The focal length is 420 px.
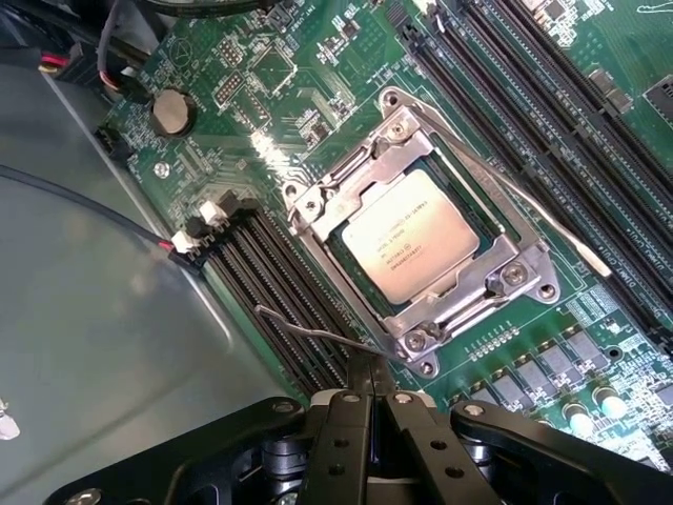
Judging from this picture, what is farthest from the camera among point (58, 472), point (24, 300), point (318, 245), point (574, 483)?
point (318, 245)

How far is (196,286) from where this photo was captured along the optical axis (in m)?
0.196

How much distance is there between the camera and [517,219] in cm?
15.2

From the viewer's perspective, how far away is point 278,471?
0.099m

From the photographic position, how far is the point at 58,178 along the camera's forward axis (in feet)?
0.562

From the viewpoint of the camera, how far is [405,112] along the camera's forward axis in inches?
6.15

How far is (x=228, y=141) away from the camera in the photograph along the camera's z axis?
188 mm

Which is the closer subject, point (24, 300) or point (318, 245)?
point (24, 300)

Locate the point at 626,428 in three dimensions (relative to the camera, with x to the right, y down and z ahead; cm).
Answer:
(10.7, 6.3, 15.1)

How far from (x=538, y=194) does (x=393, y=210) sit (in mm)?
52

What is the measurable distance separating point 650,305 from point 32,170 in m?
0.236

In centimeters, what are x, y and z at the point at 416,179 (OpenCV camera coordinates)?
(3.1, -2.9, 15.6)

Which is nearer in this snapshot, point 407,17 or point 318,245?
point 407,17

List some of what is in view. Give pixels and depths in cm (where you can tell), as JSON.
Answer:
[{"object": "thin wire lever", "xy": [319, 334]}, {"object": "round coin battery", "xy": [174, 109], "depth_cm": 18.9}, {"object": "cpu", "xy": [410, 238], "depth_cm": 16.0}]

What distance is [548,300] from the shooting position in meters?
0.152

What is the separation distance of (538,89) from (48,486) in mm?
190

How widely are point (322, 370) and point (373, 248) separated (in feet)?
0.203

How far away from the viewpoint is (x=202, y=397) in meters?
0.160
